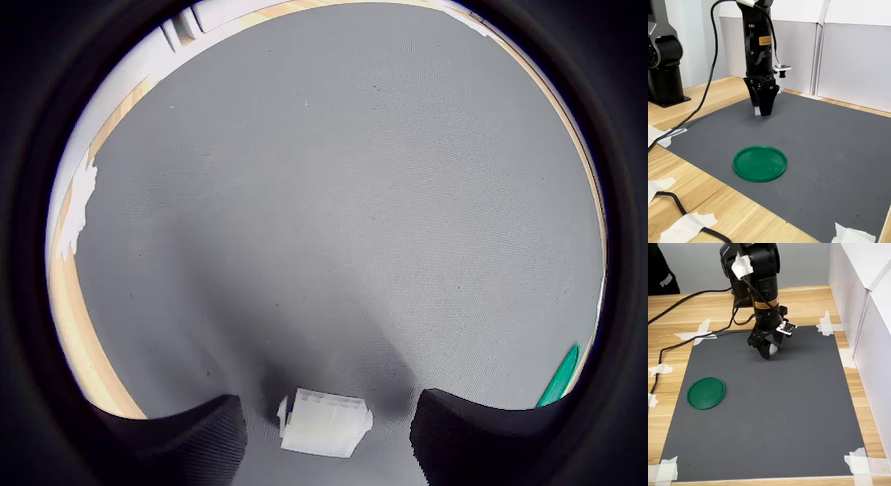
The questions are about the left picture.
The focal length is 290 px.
How far are the point at <370, 270> and the white terminal at <324, 421> from each other in cm?
=> about 5.1 cm
The point at <396, 200> to the point at <380, 425>, how far in cm?
=> about 8.1 cm
Under 4.2 cm from the camera, the point at <345, 378>? Write 1 for yes and 0 for no.
=> 0
How far away does the white terminal at <324, 421> sit from the point where this was shot in cm?
=> about 7.2 cm
From the point at <345, 378>, how far is the point at <301, 212> in cm?
=> about 5.4 cm
